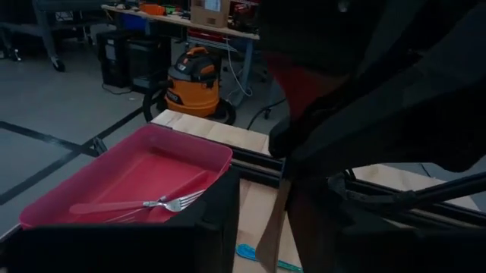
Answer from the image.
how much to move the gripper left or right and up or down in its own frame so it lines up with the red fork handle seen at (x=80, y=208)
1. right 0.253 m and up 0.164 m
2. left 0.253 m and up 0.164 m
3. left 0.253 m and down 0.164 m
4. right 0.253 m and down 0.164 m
3.
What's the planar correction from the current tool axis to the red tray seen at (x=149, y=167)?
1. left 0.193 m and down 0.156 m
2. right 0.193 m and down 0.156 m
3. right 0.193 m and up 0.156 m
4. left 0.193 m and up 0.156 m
1.
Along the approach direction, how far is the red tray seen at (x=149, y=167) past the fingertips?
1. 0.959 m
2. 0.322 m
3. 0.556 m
2.
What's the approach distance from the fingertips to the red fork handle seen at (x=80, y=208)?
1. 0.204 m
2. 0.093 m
1.
